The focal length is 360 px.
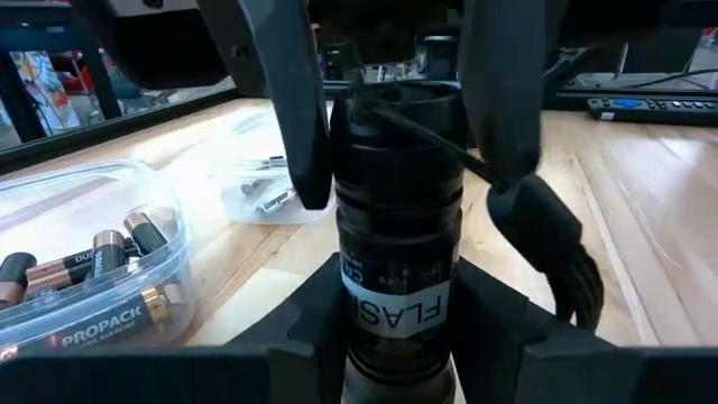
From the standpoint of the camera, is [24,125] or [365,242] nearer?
[365,242]

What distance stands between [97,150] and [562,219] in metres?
0.48

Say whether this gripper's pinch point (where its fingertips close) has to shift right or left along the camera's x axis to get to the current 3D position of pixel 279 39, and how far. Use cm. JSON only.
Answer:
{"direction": "left", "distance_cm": 2.4}

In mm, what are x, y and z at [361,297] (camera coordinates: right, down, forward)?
(0, 20, 79)

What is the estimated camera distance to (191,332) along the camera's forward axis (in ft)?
0.53

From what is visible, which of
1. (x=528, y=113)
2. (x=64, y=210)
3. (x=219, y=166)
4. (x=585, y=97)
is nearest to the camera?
(x=528, y=113)

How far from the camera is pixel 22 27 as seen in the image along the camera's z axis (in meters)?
1.47

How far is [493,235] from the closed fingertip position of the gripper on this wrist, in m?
0.13

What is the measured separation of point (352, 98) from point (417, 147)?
16 mm

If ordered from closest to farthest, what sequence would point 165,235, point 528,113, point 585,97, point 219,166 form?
point 528,113 → point 165,235 → point 219,166 → point 585,97

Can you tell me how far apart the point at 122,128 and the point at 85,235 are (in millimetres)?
274

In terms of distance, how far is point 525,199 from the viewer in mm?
65

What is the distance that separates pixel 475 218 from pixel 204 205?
0.20 m

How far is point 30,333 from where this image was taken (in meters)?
0.13

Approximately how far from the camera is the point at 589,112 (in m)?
0.44

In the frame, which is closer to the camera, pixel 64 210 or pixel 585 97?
pixel 64 210

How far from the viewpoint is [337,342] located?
7.9 cm

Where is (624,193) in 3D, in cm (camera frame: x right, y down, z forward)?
(19.1, -0.9, 26.3)

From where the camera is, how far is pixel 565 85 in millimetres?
503

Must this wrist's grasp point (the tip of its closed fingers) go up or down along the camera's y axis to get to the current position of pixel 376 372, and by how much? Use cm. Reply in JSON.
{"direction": "down", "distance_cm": 1.9}

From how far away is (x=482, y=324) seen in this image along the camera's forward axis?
2.95 inches

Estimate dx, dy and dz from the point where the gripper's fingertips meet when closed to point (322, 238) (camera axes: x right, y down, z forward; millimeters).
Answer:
(-35, 1, 117)

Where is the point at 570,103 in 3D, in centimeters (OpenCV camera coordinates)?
(27.2, -13.3, 47.1)

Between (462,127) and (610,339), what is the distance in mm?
136

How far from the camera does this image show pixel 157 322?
5.81 inches

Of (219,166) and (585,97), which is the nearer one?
(219,166)
